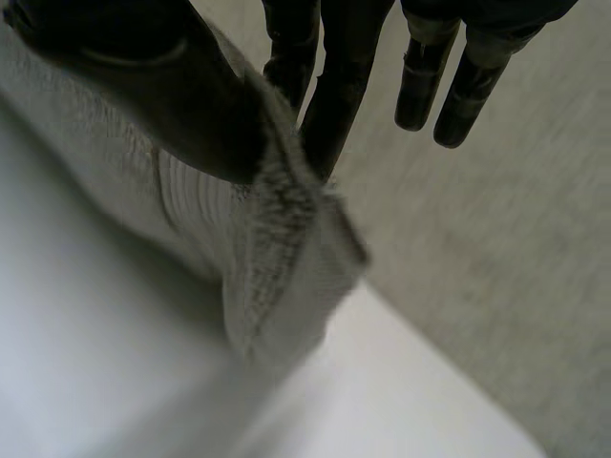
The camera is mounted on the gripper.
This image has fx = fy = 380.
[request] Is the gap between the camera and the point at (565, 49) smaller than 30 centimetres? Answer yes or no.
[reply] no
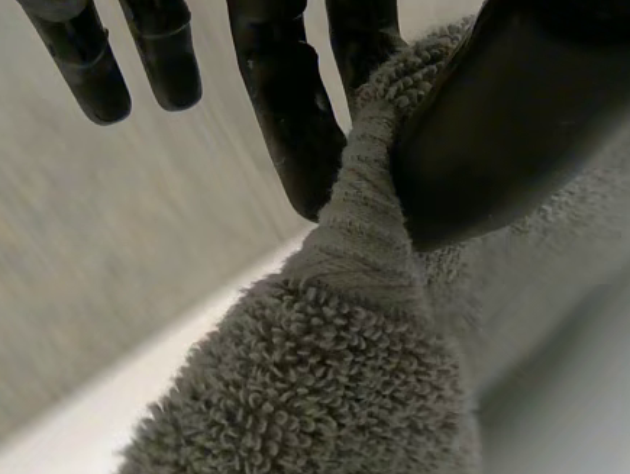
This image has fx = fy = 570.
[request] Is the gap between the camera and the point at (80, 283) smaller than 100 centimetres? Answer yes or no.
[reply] yes
